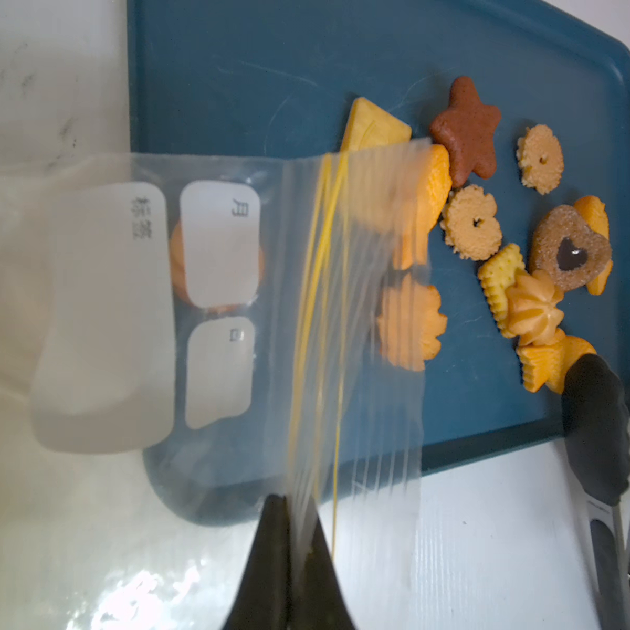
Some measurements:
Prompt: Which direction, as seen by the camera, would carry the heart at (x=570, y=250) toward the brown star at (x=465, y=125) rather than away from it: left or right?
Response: left

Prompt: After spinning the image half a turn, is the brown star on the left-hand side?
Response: yes

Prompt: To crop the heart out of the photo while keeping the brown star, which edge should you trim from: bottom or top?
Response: bottom

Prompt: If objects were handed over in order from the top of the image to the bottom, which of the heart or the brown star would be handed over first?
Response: the brown star

